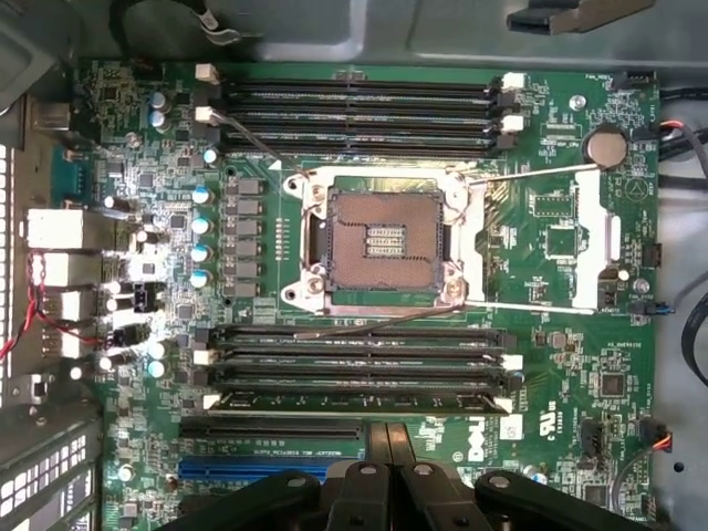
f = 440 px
(1) Give the depth of pixel (695, 293) relative to the camera. In millimeters, please.
Solution: 233
(2) What is the distance between the camera and pixel (498, 345) (millimeters)?
Solution: 212
(3) Pixel (48, 48) and pixel (645, 220): which of them is farther from the lens?
Solution: pixel (645, 220)
(4) closer to camera: pixel (565, 24) or pixel (33, 124)?
Solution: pixel (565, 24)
(5) distance from camera to pixel (118, 84) (millimeters)?
Solution: 224
